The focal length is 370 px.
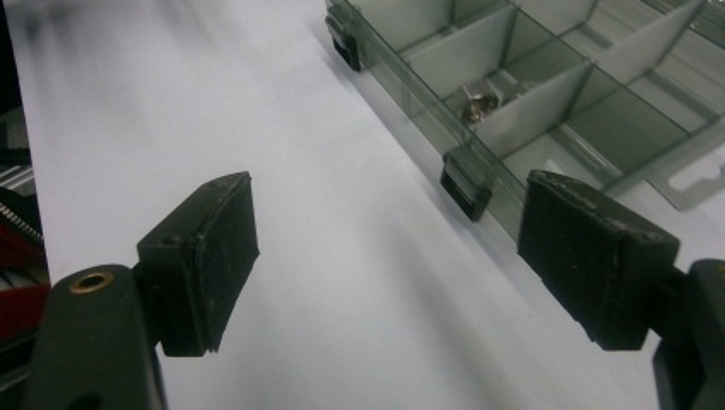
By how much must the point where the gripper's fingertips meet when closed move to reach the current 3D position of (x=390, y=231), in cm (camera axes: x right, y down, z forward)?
(0.5, 0.6, 6.5)

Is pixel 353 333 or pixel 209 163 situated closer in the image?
pixel 353 333

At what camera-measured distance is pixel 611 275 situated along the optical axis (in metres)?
0.07

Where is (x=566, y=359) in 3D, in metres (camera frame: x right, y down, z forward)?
(0.079, 0.060, 0.142)

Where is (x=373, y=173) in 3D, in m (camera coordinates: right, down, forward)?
(0.006, -0.016, 0.194)

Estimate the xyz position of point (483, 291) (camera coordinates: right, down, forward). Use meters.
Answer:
(0.052, 0.037, 0.159)

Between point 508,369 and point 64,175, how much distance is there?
26.5cm

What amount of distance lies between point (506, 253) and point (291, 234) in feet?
0.33

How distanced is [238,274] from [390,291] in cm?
9.0

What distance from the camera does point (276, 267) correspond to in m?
0.18

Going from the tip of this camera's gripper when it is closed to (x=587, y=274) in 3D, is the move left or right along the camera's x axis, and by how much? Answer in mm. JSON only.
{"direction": "right", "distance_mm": 39}

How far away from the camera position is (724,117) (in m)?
0.14

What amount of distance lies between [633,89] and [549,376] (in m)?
0.15

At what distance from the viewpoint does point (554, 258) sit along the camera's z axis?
0.09 meters

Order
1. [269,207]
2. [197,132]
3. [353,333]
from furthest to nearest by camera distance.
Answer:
[197,132], [269,207], [353,333]

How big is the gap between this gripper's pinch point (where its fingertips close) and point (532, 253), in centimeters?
4.0

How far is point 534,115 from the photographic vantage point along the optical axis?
0.548 feet

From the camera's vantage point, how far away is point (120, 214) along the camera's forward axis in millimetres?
206

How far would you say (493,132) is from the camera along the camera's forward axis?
0.524 feet

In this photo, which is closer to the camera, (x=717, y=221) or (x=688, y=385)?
(x=688, y=385)

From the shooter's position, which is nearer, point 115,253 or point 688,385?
point 688,385

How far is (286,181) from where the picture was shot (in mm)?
199

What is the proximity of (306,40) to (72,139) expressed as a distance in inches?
6.50

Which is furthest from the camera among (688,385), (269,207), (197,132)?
(197,132)

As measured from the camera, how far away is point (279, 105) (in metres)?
0.23

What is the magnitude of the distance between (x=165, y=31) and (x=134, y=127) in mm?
91

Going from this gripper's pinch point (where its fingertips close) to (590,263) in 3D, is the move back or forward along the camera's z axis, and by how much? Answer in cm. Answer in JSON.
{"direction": "back", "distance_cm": 3.5}
